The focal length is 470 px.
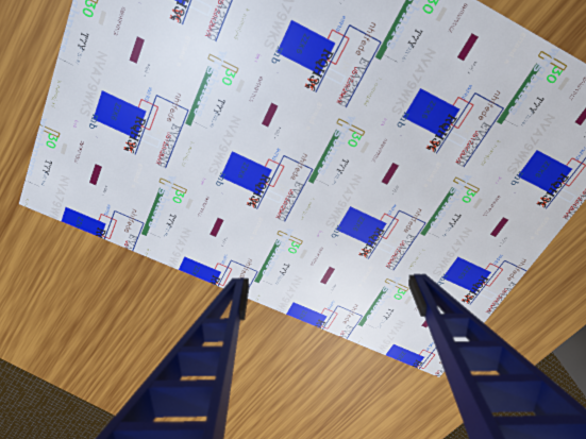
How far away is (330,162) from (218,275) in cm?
10.2

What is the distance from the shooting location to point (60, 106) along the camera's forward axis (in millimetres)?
252

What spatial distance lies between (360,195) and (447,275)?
8.0 centimetres

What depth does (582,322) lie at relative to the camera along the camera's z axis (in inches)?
12.16

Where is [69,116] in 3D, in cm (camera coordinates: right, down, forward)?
(-12.2, -5.7, 25.4)

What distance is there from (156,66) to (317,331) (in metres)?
0.192

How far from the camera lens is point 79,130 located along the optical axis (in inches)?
10.13

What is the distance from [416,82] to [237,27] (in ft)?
0.317

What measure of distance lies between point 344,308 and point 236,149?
0.412 ft

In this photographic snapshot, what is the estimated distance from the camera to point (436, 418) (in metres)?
0.346

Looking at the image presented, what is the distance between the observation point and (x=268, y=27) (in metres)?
0.234

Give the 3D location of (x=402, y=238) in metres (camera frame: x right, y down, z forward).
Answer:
(0.066, 0.012, 0.284)

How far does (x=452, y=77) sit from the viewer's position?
24.4 cm

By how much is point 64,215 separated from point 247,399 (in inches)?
7.09

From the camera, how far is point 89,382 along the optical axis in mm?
335

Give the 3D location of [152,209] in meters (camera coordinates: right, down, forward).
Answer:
(-0.084, -0.006, 0.277)

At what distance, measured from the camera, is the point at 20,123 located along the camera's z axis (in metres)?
0.256

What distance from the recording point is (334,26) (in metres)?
0.234
